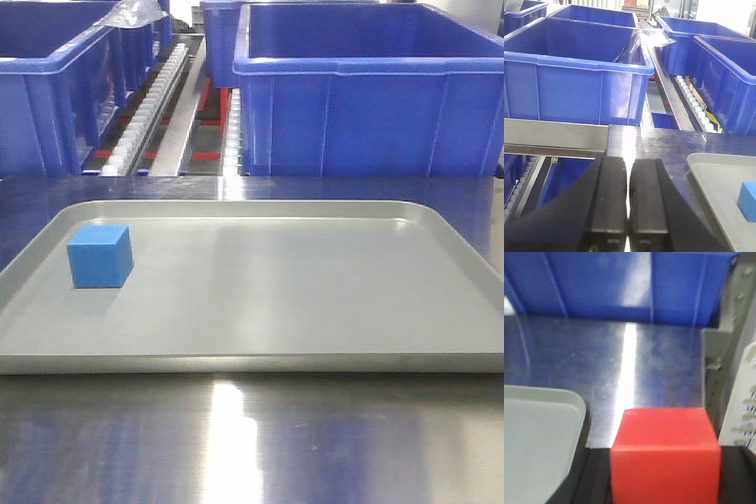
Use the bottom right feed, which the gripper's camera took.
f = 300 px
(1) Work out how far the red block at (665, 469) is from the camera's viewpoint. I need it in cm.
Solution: 9.1 centimeters.
